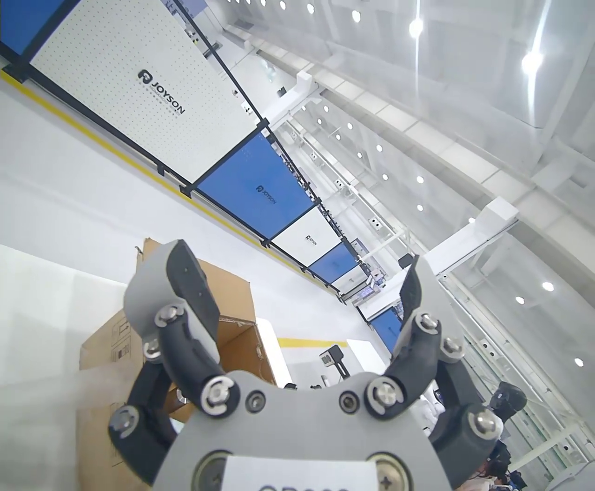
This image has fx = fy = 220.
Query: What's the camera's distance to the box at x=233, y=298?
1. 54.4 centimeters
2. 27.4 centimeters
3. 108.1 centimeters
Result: 1.
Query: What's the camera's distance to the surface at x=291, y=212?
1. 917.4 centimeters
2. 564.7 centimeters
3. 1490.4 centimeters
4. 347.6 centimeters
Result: 4.
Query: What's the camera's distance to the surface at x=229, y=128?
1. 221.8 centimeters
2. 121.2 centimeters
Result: 1.
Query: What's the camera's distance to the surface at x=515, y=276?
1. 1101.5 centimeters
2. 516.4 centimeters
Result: 2.
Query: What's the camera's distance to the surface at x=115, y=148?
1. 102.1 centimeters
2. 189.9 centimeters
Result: 2.
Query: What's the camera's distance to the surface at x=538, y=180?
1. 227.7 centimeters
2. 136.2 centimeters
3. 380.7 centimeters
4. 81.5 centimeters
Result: 3.
